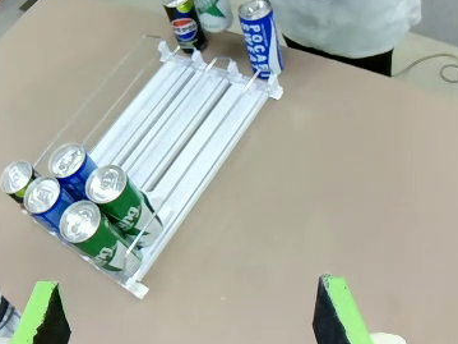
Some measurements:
**Question:** How about the green can at (86, 226), does it exceed 4 in across? (Y/N)
**Answer:** N.

**Question:** Find the distance between the rack at (176, 111) and the green can at (86, 226). In inches, please.
**Answer:** 11.7 in.

**Question:** Work out how far the rack at (176, 111) is from the camera's viewpoint. In inches, please.
**Answer:** 29.2 in.

**Question:** What distance is the green can at (86, 226) from the camera at? In inches, please.
**Answer:** 19.6 in.

**Question:** So how far away from us is the Pepsi can at (179, 3) in this picture? In inches, please.
**Answer:** 28.8 in.

